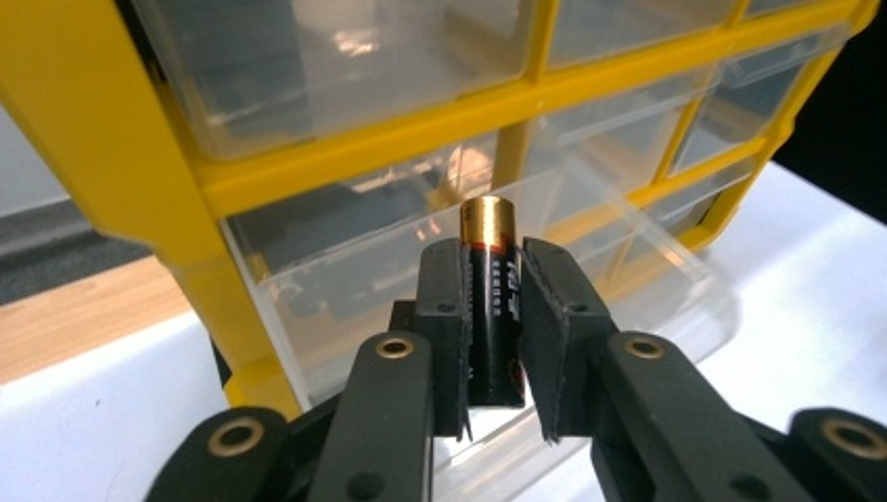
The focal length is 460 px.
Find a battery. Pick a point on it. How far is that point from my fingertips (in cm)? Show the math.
Where the fingertips would meet: at (482, 281), depth ~ 11.4 cm
Battery: at (488, 304), depth ~ 9.3 cm
Ahead = object depth - fingertip depth = 9.3 - 11.4 = -2.1 cm
Right of the fingertips ~ -0.1 cm
Down from the fingertips ~ 0.3 cm
Distance = sqrt(ahead**2 + right**2 + down**2) = sqrt((-2.1)**2 + (-0.1)**2 + 0.3**2) = 2.1 cm
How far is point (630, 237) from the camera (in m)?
0.154
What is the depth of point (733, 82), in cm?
23.1
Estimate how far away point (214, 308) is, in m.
0.146
